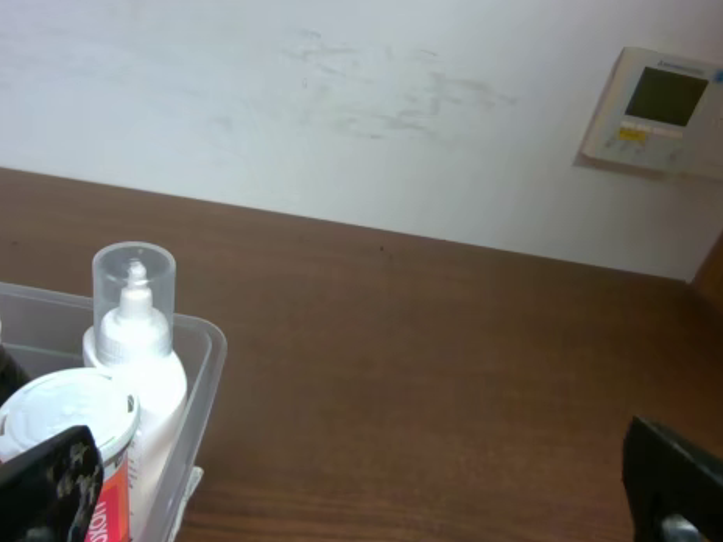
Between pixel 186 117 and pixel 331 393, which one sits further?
pixel 186 117

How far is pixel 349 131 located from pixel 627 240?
40.3cm

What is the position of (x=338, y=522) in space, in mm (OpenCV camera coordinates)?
(-13, 138, 277)

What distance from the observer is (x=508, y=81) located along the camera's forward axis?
0.577 metres

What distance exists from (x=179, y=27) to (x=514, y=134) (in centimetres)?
39.4

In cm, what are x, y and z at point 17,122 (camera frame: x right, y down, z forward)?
(-38.4, -16.6, 54.4)

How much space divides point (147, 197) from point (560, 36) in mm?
499

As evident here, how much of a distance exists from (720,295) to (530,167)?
0.310 metres

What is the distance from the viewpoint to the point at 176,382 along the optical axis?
0.206 m

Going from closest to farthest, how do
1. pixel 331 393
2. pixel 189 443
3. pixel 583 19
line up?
pixel 189 443, pixel 331 393, pixel 583 19

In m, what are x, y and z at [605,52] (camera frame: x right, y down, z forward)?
(0.273, -0.245, 0.572)

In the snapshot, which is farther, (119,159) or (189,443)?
(119,159)

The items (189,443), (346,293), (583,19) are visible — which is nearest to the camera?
(189,443)

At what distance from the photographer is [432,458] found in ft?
1.088

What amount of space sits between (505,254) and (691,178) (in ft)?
0.826

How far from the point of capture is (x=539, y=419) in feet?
1.282

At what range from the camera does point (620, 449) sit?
0.281ft

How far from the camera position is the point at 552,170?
0.633 m

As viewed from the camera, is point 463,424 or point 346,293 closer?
point 463,424

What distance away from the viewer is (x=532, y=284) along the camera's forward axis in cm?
60.1

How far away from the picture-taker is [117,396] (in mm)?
139

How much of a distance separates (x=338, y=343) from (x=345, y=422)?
8.9 cm

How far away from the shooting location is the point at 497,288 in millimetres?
573
